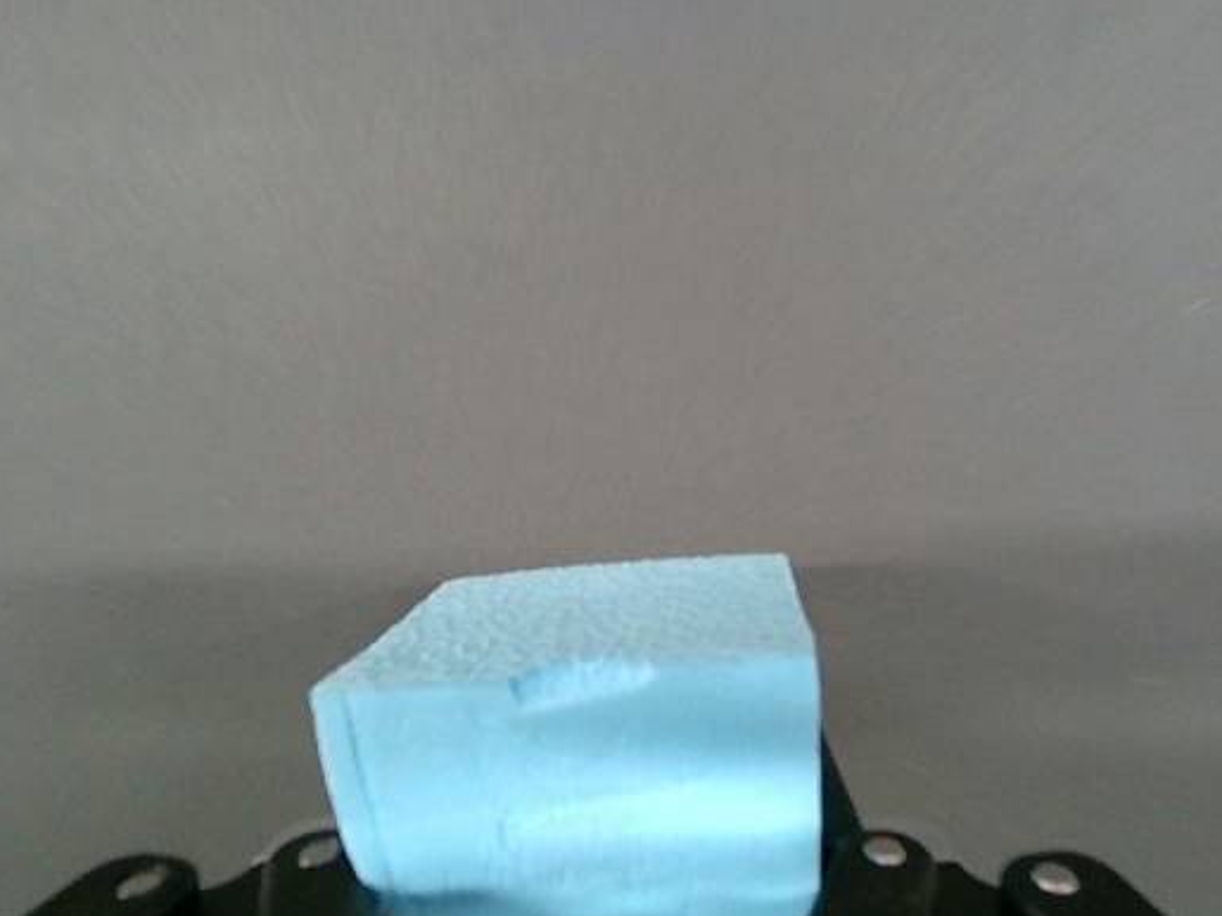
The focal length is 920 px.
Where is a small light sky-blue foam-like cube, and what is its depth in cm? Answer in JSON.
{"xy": [573, 751], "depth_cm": 11.4}
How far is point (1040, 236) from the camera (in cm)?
19.0
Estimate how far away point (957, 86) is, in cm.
18.8
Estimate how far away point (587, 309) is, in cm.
19.4
